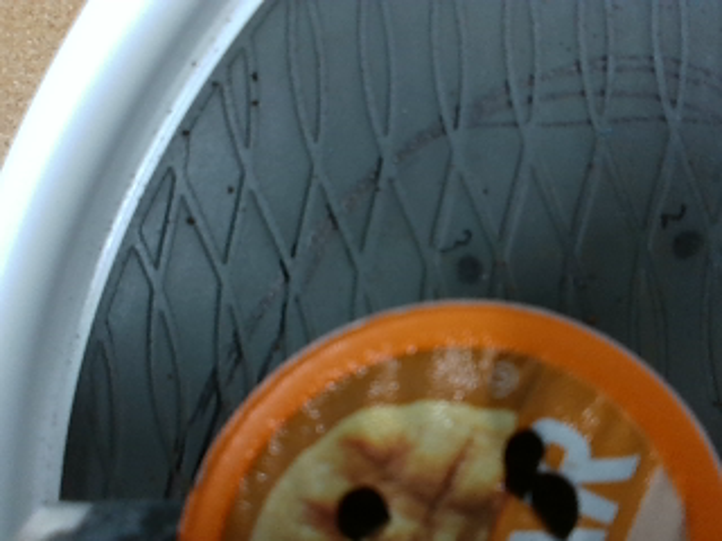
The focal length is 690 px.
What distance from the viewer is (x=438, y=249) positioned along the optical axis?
0.099 metres

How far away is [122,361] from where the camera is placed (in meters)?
0.103

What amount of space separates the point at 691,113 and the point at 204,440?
84 millimetres

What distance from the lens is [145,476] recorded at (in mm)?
104

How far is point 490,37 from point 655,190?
0.031m

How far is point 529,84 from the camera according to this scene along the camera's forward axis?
0.317 feet

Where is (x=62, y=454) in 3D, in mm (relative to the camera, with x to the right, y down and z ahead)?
(-46, 27, 103)

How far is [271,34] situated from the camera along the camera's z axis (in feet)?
0.318

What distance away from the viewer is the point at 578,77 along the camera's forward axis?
0.315 ft

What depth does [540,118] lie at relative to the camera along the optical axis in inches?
3.81

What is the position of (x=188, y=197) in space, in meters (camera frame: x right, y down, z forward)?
(-0.027, -0.011, 0.100)

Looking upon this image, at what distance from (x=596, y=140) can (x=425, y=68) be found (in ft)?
0.085

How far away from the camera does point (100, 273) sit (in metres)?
0.100

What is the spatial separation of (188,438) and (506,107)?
0.067 metres

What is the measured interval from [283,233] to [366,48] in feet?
0.094

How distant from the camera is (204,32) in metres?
0.095

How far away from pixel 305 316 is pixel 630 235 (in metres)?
0.048

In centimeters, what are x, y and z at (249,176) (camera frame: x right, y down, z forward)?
(-1.8, -1.3, 9.9)
